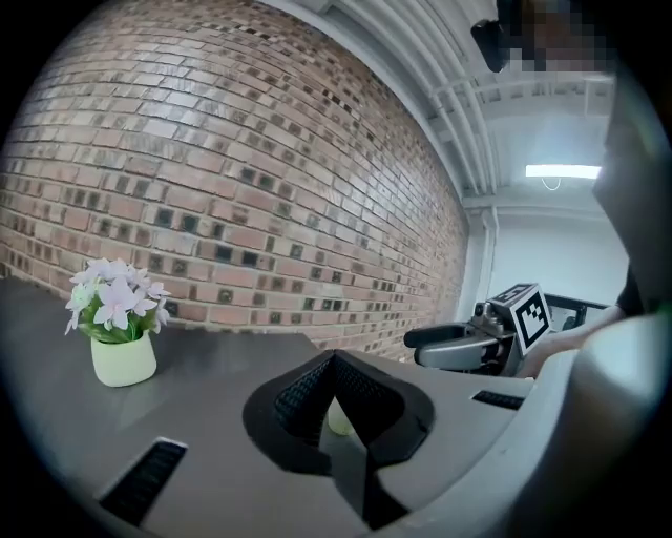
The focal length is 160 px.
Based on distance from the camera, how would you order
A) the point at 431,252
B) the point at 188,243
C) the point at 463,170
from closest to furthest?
the point at 188,243
the point at 431,252
the point at 463,170

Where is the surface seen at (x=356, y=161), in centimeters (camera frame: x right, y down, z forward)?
(9.4, -47.9, 62.9)

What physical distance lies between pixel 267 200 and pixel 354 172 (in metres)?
0.40

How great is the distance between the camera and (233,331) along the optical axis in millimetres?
425

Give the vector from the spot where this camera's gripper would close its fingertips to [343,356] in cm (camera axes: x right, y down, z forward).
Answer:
(-0.2, 0.6, -1.3)

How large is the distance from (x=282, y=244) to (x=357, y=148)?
0.56 metres

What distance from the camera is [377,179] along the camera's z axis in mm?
721

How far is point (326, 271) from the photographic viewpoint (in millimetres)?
607

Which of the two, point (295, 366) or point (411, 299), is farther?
point (411, 299)

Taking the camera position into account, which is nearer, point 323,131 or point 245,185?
point 245,185

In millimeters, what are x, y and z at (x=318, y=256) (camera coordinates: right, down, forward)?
(-62, -41, 579)

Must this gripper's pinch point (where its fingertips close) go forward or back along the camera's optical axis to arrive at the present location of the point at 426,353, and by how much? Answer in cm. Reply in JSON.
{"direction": "forward", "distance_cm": 3.3}

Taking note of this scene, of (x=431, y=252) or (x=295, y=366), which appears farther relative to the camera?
(x=431, y=252)

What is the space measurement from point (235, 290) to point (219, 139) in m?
0.45

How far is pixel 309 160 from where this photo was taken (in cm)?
50.0

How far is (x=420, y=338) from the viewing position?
225mm

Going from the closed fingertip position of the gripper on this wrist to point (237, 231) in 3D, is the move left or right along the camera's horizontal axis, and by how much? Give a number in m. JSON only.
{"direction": "left", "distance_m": 0.287}

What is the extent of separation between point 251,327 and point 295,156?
0.59 m

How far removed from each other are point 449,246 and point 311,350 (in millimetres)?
1877

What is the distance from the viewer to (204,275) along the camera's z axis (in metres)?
0.36

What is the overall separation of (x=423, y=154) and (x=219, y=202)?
1.43 m

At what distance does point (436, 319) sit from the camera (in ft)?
5.28

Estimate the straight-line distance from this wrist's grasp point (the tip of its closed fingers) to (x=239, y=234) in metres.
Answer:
0.44

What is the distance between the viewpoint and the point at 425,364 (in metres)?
0.14

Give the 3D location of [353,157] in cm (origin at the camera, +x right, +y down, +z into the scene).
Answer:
(7.9, -49.2, 61.5)

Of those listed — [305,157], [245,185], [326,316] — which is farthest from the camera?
[326,316]

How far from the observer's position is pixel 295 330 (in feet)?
1.83
